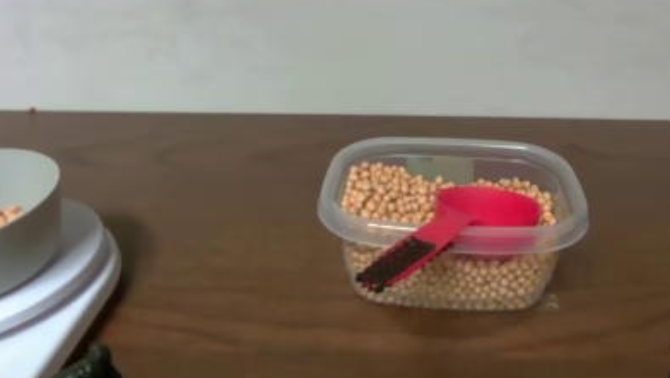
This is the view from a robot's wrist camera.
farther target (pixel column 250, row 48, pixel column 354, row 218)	pixel column 250, row 48
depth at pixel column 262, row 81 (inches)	23.9
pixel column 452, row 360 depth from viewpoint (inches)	12.1
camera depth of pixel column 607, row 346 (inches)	12.1
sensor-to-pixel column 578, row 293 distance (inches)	13.8
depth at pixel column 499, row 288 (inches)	12.6
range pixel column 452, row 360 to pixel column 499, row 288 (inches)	2.0
